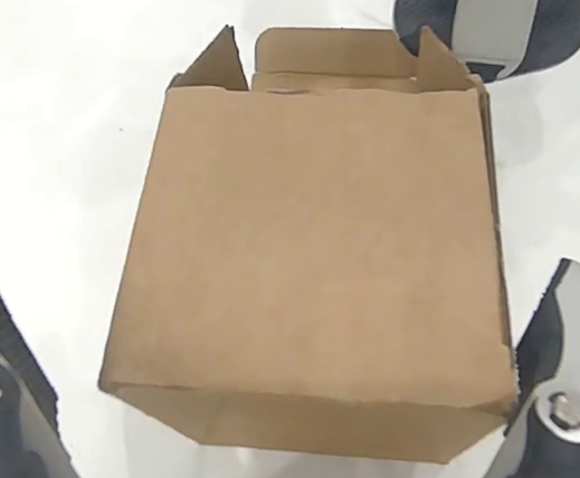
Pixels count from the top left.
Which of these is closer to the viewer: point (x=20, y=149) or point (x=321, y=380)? Point (x=321, y=380).
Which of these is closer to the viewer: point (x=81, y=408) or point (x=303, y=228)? Point (x=303, y=228).
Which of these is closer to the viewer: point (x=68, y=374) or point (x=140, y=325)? Point (x=140, y=325).
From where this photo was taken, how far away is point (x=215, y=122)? 12.7 centimetres.
